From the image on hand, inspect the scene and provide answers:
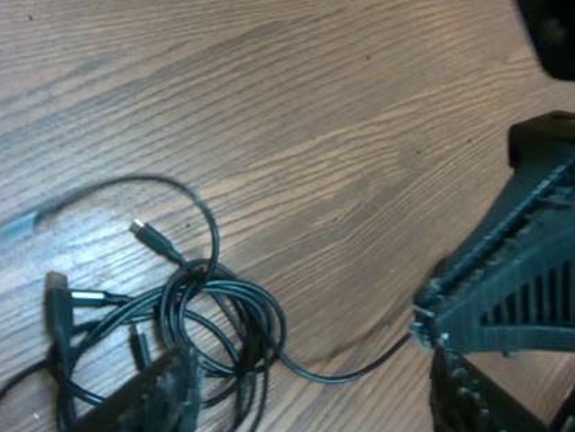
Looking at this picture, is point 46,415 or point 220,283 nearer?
point 46,415

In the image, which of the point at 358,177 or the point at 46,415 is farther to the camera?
the point at 358,177

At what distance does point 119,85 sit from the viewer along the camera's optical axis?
34.8 centimetres

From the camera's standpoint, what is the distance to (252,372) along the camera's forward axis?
1.084 ft

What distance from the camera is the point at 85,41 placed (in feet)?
1.134

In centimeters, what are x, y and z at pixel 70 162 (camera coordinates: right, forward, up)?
(-14.7, 31.7, 3.6)

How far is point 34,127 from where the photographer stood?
1.029ft

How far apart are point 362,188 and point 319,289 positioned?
0.109 m

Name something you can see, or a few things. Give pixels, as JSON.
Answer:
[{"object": "cables", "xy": [217, 310]}]

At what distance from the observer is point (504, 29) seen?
619 millimetres

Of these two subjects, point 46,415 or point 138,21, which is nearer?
point 46,415

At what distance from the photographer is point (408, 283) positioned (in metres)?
0.416

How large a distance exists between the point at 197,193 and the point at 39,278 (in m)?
0.117

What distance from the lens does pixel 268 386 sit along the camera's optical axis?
13.09 inches

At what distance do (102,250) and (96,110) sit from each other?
4.03 inches

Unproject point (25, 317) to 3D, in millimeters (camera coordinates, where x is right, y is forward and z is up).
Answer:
(-155, 282, -60)

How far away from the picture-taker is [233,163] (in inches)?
14.61

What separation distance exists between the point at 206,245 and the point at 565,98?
603mm
